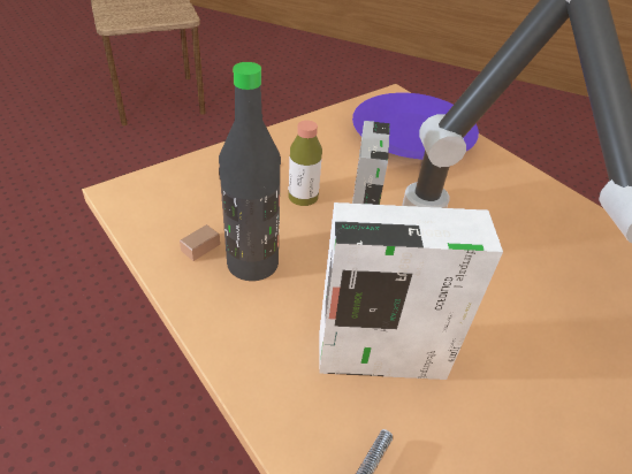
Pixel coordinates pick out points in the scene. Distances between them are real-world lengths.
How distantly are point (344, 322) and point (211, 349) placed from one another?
0.191 metres

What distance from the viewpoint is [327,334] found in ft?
1.921

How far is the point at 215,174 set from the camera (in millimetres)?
919

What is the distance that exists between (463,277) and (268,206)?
0.852 feet

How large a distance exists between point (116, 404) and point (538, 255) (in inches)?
46.77

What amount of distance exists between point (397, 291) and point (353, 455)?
0.624 ft

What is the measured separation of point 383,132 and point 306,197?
0.643ft

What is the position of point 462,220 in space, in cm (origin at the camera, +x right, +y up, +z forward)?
(14.4, 1.6, 52.3)

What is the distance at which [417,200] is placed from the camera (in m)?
0.843

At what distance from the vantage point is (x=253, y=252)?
70.4 centimetres

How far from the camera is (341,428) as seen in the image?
23.29 inches

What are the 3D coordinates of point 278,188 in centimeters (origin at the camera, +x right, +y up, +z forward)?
(-4.8, 6.2, 66.0)

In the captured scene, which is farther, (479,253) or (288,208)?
(288,208)

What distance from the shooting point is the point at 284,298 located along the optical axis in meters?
0.724

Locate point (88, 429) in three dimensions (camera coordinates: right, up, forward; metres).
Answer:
(-0.618, -0.523, 1.394)

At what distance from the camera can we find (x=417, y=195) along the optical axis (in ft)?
2.793

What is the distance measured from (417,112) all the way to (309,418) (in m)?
0.723

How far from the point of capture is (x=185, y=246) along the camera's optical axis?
2.476ft

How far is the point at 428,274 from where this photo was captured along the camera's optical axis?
51.7 cm
